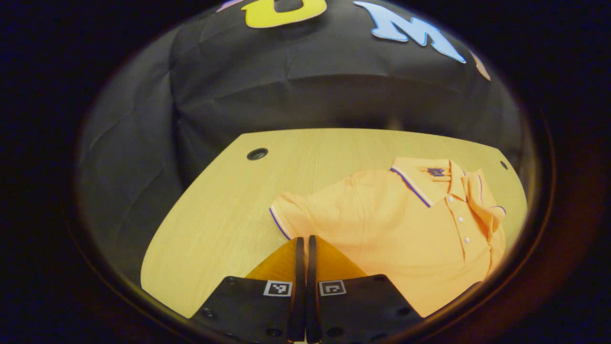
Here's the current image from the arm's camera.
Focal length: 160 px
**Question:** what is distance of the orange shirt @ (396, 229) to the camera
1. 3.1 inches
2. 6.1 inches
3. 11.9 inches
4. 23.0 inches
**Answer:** 2. 6.1 inches

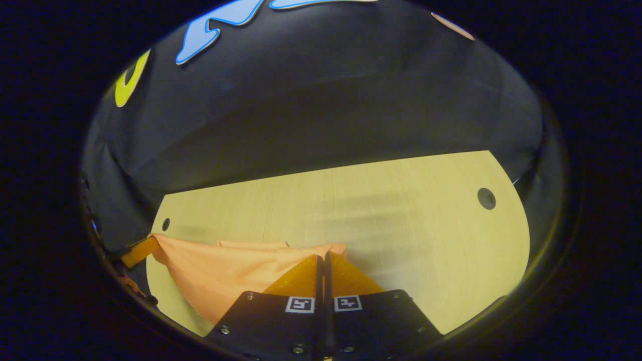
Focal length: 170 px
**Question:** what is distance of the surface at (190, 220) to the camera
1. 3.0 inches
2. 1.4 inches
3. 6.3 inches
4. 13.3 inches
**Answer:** 4. 13.3 inches

